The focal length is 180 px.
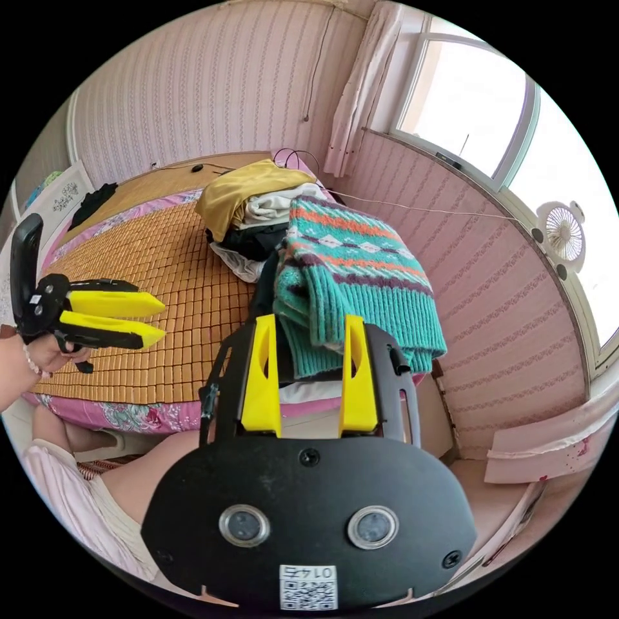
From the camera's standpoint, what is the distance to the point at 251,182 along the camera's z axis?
40.4cm

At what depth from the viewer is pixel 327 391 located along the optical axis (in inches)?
15.58

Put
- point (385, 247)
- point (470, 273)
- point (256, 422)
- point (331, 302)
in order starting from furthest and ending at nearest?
point (470, 273)
point (385, 247)
point (331, 302)
point (256, 422)

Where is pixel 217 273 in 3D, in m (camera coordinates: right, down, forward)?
(-0.304, -0.139, 0.536)

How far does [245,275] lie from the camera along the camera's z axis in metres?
0.494

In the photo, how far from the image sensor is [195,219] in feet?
2.135

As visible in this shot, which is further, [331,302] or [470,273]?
[470,273]

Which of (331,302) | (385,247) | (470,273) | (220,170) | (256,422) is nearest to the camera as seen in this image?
(256,422)

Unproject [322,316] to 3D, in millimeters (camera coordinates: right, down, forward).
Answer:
(15, 0, 245)

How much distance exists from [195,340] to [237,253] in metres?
0.282

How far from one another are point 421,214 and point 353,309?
1101mm

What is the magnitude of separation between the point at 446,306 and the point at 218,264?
1160mm

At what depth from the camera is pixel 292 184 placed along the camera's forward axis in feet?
1.386

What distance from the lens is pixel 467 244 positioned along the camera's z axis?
2.191 feet

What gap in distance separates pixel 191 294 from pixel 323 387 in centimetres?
46.5

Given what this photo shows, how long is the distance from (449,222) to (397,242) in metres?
0.725

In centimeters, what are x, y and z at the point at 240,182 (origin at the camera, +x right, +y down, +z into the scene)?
(-19.8, -37.8, 40.9)

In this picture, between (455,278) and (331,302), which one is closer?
(331,302)

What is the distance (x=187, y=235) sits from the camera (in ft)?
1.967

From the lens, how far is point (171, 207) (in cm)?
68.6

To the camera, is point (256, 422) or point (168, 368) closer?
point (256, 422)

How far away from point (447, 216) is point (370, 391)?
114.2cm

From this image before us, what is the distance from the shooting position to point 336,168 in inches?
58.09
